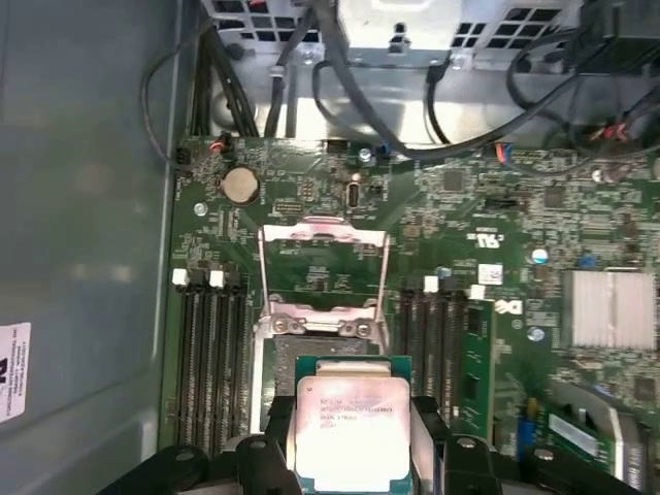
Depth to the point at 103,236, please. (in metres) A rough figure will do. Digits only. 0.17
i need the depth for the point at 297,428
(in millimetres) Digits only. 153
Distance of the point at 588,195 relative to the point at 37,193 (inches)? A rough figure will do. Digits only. 10
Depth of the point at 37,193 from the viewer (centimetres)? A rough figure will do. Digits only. 13
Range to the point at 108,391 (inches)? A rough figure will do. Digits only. 7
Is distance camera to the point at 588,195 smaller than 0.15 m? no
